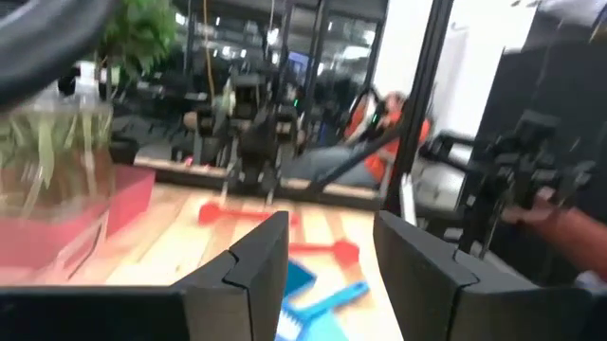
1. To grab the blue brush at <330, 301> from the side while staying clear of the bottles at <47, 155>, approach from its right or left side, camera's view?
Right.
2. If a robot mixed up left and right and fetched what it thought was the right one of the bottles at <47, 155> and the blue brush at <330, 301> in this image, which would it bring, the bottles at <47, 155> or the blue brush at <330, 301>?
The bottles.
